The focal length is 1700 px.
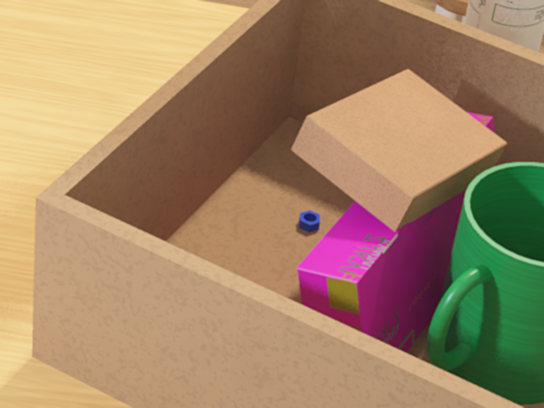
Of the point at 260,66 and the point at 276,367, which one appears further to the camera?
the point at 260,66

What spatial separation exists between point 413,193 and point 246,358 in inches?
5.40

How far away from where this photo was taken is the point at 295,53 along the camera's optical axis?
1.140 metres

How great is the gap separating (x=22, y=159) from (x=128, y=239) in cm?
25.1

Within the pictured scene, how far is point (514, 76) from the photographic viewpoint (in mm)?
1068

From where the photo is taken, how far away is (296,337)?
2.828 ft

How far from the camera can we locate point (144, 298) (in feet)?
2.968

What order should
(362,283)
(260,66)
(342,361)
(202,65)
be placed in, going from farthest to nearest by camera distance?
(260,66), (202,65), (362,283), (342,361)

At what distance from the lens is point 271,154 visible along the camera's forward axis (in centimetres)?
114.5

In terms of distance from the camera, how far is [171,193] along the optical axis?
41.04 inches

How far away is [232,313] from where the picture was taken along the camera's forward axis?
0.876m

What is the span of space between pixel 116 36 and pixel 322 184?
0.214 m

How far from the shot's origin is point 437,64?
1.093m

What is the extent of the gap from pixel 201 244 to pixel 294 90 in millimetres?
153

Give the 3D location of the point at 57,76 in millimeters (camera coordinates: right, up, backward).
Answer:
(-150, 90, -1192)

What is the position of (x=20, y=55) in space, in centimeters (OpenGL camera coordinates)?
(-17.8, 10.5, -120.6)
